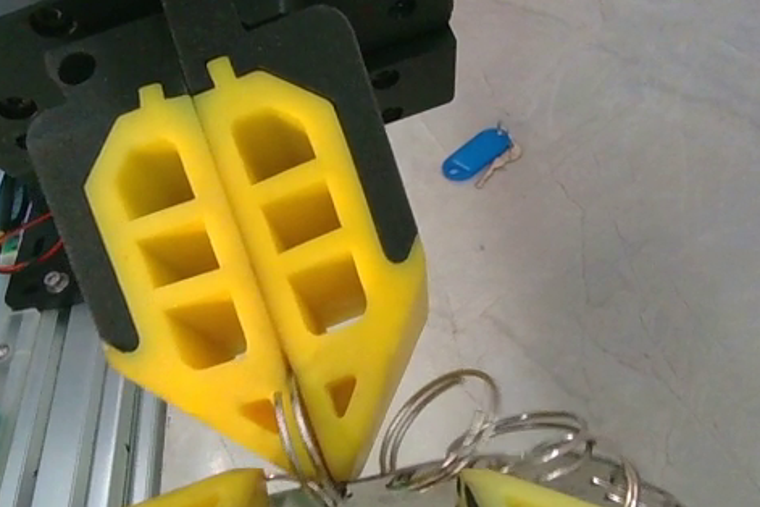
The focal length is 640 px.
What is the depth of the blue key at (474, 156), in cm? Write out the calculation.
True size ≈ 4.9 cm
Endpoints: (447, 178), (507, 131)
Apparent size = √((507 - 447)² + (178 - 131)²) = 76 px
Depth = focal length × true size / apparent size = 640 × 4.9 / 76 = 41.3 cm
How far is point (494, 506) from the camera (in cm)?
7.7
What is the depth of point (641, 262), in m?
0.32
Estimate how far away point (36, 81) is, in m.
0.11
